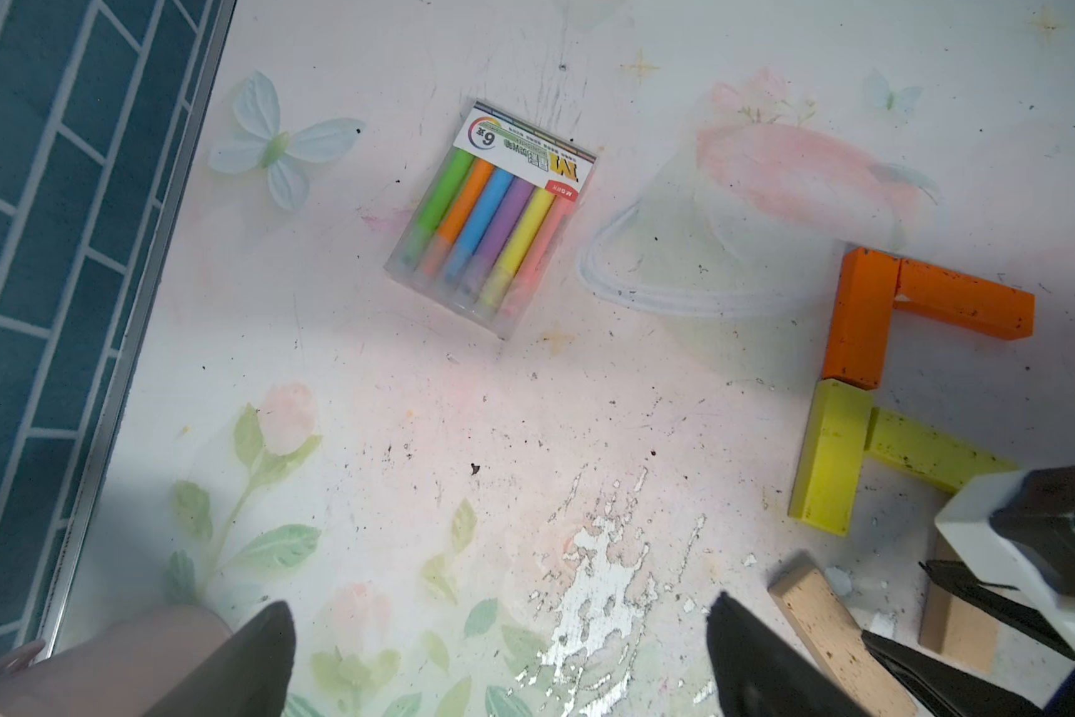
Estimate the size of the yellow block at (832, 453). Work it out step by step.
Real span ≈ 9.0 cm
Endpoints: (816, 527), (848, 384)
Span in pixels = √((848 − 816)² + (527 − 384)²) = 147 px
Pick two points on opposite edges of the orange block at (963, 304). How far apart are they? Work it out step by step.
Real span ≈ 3.3 cm
Endpoints: (958, 325), (972, 276)
Span in pixels = √((972 − 958)² + (325 − 276)²) = 51 px
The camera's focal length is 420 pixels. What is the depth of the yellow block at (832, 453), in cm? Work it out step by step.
Distance = focal length × real span ÷ span in pixels = 420 × 9.0 ÷ 147 = 25.7 cm
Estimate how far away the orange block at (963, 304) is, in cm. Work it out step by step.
Distance = focal length × real span ÷ span in pixels = 420 × 3.3 ÷ 51 = 27.2 cm
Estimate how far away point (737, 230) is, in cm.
31.1
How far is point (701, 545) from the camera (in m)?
0.274
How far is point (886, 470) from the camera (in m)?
0.282
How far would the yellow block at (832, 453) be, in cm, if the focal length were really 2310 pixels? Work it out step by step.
Distance = focal length × real span ÷ span in pixels = 2310 × 9.0 ÷ 147 = 141.4 cm
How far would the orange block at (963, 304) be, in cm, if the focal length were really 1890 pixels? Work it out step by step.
Distance = focal length × real span ÷ span in pixels = 1890 × 3.3 ÷ 51 = 122.3 cm
